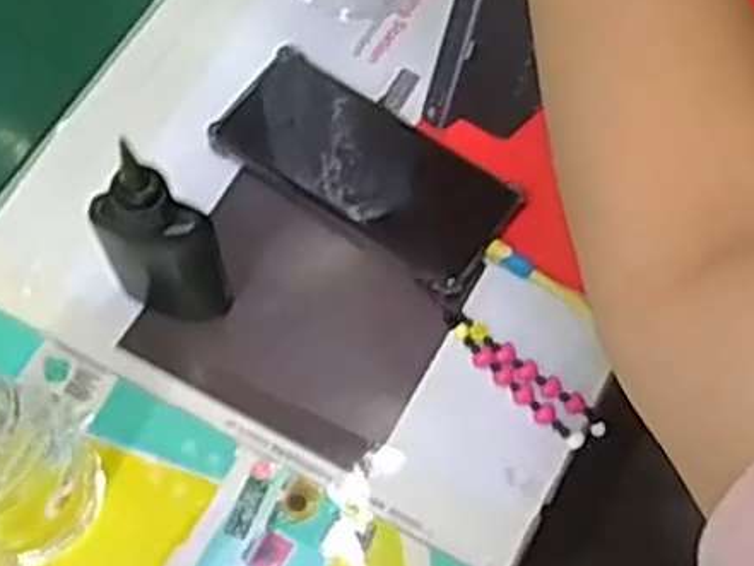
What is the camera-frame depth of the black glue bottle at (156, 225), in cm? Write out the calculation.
Opposite edges: (97, 195), (225, 314)
Real size parallel to the image plane ≈ 8.2 cm
Apparent size = √((225 − 97)² + (314 − 195)²) = 175 px
Focal length ≈ 1020 px
Distance from the camera = focal length × real size ÷ apparent size = 1020 × 8.2 ÷ 175 = 47.8 cm
